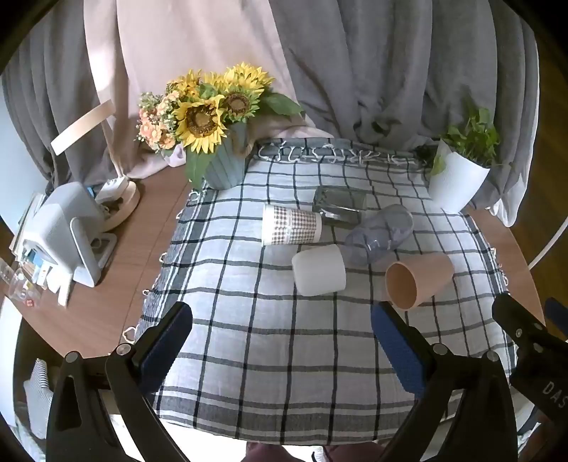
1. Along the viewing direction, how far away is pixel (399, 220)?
31.8 centimetres
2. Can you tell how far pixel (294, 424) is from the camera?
20.4 centimetres
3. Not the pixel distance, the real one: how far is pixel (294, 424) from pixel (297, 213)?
31.2 centimetres
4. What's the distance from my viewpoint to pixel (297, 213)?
34.9 centimetres
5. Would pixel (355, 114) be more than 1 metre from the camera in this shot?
No
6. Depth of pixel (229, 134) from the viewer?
37.3 centimetres
